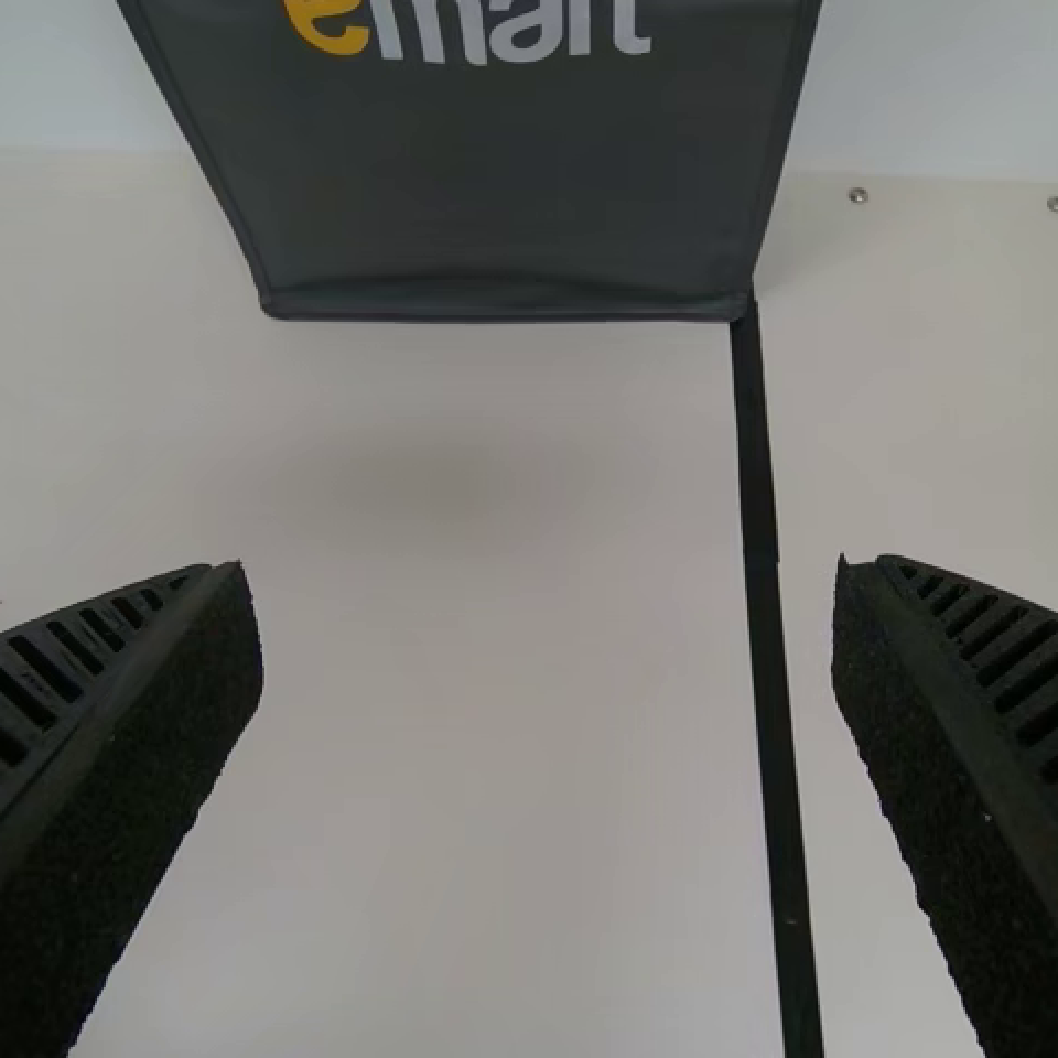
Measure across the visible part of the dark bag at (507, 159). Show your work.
Physical size ≈ 28.9 cm
Endpoints: (199, 159), (781, 159)
Size in pixels = 781 - 199 = 582 px
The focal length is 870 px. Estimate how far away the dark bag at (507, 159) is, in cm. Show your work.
Distance = focal length * physical size / size in pixels = 870 * 28.9 / 582 = 43.2 cm
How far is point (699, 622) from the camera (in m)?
0.455
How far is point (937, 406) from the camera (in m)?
0.518
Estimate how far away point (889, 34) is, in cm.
50.8
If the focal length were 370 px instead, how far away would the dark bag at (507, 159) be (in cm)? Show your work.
Distance = focal length * physical size / size in pixels = 370 * 28.9 / 582 = 18.4 cm
